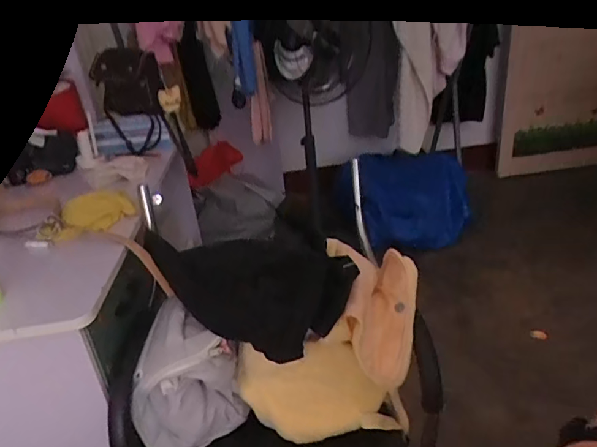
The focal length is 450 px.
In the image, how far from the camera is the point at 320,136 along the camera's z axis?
2.142 metres

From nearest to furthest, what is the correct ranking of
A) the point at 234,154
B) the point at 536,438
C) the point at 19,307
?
1. the point at 19,307
2. the point at 536,438
3. the point at 234,154

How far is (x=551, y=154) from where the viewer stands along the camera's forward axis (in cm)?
204.9

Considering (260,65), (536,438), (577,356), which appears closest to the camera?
(536,438)

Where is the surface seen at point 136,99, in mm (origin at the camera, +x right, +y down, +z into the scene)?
(-510, -391, 1410)

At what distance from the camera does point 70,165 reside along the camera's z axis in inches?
50.49

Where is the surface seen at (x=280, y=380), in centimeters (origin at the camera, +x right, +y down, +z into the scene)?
(-3.0, 26.1, 74.4)

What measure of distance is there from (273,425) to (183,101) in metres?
1.790

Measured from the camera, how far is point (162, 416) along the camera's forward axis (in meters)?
0.750

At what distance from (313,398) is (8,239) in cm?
67.9

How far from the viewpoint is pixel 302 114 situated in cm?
190.0

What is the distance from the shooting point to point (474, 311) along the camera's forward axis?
157.9 cm

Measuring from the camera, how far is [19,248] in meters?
0.880

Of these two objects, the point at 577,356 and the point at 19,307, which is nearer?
the point at 19,307

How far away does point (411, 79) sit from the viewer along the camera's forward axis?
1955 millimetres

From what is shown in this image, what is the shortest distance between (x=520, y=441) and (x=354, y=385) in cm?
71.9

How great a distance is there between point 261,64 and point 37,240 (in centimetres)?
119.8

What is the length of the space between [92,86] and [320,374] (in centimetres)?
120.5

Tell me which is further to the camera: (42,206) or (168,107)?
(168,107)

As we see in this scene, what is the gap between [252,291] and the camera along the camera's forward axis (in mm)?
750

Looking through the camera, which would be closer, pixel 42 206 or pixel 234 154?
pixel 42 206

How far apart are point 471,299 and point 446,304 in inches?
3.49

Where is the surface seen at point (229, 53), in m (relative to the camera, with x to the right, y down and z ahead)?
(-0.289, -0.712, 1.874)
